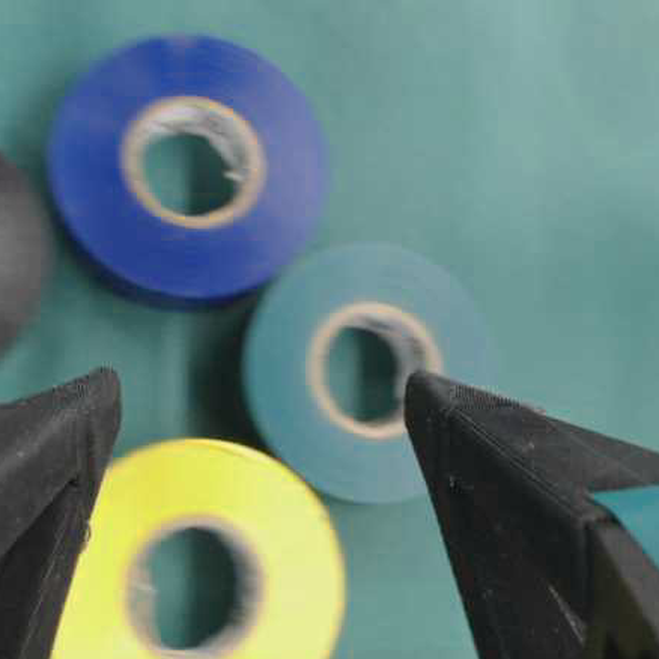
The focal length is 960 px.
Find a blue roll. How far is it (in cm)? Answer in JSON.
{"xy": [202, 86], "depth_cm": 26.2}
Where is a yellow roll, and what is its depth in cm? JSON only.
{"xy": [221, 488], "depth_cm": 24.0}
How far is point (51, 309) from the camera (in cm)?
25.6
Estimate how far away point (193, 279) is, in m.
0.250
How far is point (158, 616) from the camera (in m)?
0.248
